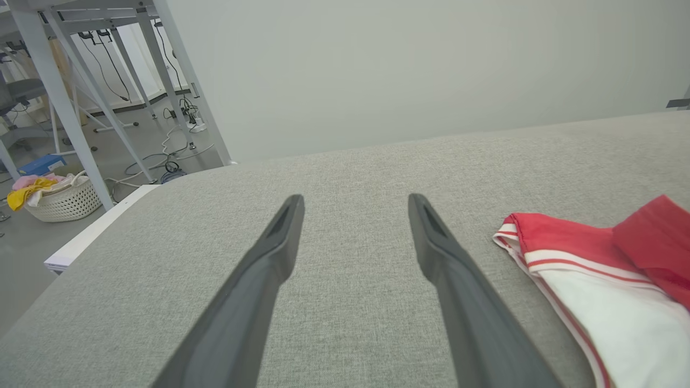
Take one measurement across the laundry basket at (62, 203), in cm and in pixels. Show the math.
Real size ≈ 13.0 cm
Opposite edges: (56, 192), (72, 220)
Size in pixels = √((72 - 56)² + (220 - 192)²) = 32 px
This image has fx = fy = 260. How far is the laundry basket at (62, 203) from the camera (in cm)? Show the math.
Depth = focal length × real size / size in pixels = 260 × 13.0 / 32 = 105.6 cm
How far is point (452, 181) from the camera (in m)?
0.304
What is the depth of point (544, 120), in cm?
63.2
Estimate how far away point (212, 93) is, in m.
0.620
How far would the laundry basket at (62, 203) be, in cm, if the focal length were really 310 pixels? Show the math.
Depth = focal length × real size / size in pixels = 310 × 13.0 / 32 = 125.9 cm
